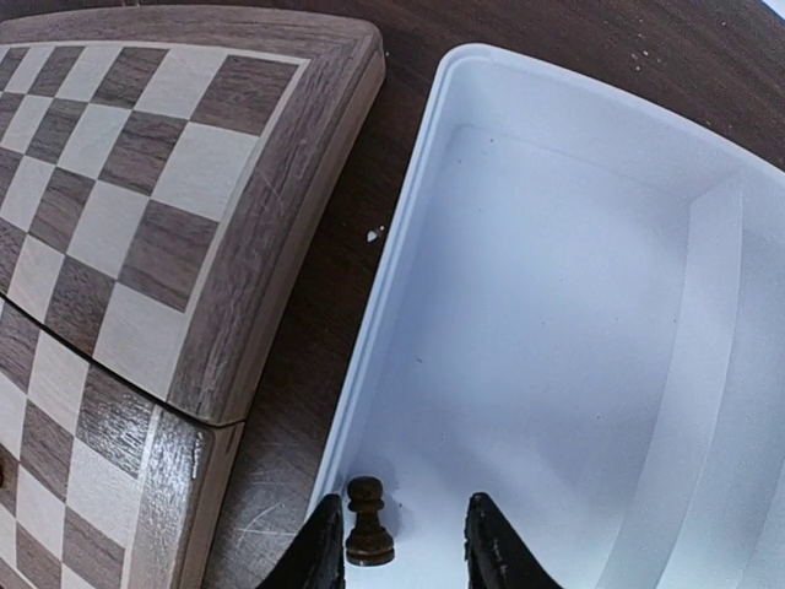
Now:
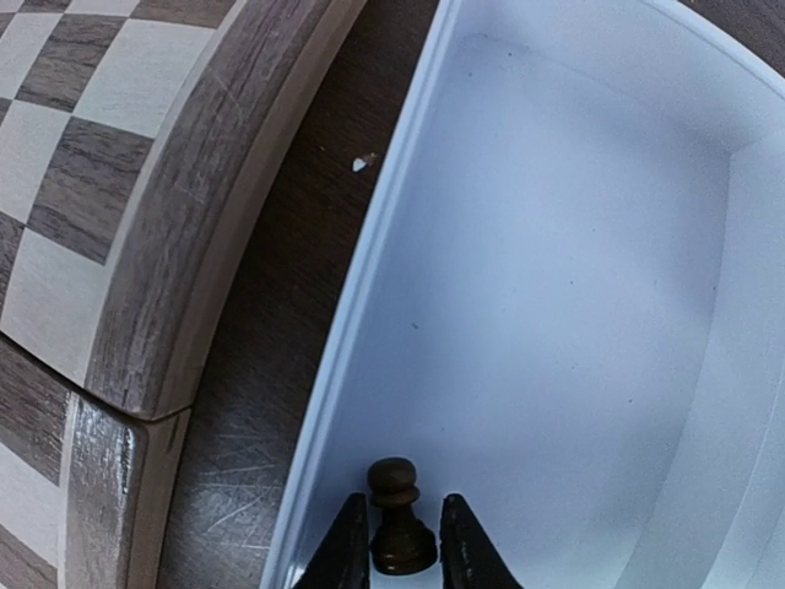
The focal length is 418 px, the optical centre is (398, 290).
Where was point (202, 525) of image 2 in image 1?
[248, 516]
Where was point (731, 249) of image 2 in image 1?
[688, 285]
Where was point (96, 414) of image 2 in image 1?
[174, 421]
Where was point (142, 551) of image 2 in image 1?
[199, 533]
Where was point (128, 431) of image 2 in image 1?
[198, 433]
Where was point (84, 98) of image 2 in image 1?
[159, 185]
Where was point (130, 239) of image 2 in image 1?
[204, 295]
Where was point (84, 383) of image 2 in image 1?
[166, 398]
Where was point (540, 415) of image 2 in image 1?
[516, 428]
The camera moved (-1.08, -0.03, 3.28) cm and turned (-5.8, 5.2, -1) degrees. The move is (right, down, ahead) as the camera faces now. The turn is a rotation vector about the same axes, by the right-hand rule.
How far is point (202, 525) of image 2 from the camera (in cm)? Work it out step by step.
In image 1: (248, 516)
Lens distortion: too large to triangulate
Estimated depth ≈ 9.7 cm
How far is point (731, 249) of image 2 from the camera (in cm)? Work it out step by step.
In image 1: (688, 285)
Lens distortion: too large to triangulate
Estimated depth ≈ 10.1 cm
